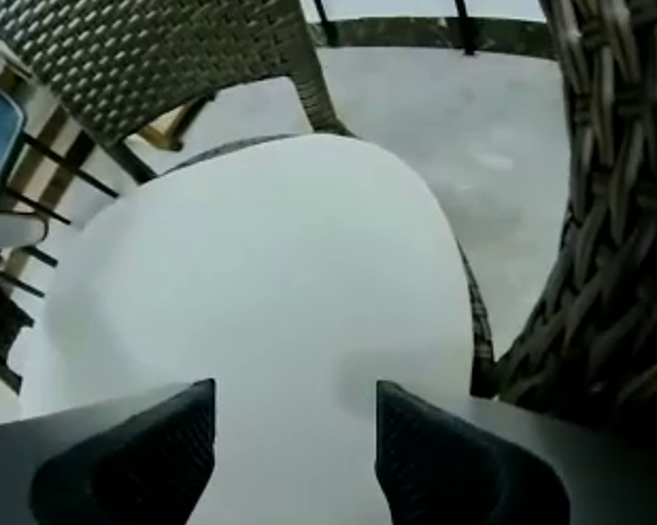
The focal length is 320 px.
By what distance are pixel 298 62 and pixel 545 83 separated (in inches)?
25.56

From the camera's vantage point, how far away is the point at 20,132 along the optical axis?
0.611 metres

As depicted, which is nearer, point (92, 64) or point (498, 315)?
point (92, 64)

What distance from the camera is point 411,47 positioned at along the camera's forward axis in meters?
0.718

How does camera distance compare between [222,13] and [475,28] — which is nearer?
[222,13]

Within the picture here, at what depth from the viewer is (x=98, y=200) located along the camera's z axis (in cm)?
102.5

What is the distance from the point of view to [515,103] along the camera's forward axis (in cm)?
57.7

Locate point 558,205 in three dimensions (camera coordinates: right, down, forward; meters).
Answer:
(0.403, -0.092, 0.500)

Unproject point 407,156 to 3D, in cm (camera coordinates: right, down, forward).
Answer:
(16.5, -21.6, 63.4)

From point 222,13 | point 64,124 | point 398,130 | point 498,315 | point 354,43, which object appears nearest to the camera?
point 222,13

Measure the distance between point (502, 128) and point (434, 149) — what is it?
0.145 meters

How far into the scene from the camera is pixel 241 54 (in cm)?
20.0

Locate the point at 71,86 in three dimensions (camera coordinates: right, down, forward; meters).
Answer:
(-0.230, -0.157, 0.208)

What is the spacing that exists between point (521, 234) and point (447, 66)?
0.440 m

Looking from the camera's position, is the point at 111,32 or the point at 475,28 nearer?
the point at 111,32

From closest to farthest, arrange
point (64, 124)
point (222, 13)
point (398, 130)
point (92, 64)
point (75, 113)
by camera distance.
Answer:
point (222, 13) → point (92, 64) → point (75, 113) → point (398, 130) → point (64, 124)

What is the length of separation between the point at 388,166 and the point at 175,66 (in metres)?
0.186

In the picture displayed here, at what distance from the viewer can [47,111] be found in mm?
1275

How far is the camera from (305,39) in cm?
18.7

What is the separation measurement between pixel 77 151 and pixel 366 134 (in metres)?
1.378

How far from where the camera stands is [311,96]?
21.8 cm

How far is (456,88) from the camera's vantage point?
63.7cm

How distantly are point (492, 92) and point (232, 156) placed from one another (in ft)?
2.043
